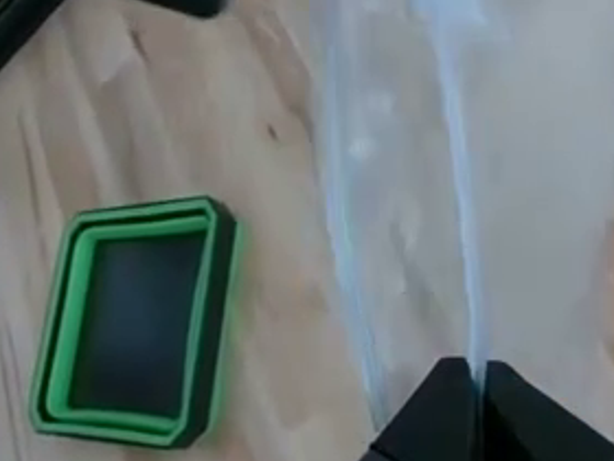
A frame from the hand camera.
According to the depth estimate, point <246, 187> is 35.7 cm from the camera.
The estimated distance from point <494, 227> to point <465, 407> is 19.1 cm.
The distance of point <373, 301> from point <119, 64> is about 24.9 cm.
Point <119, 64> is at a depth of 45.4 cm.
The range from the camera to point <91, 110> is 45.9 cm.
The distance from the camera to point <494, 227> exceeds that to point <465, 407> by 18.2 cm.
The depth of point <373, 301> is 29.1 cm.
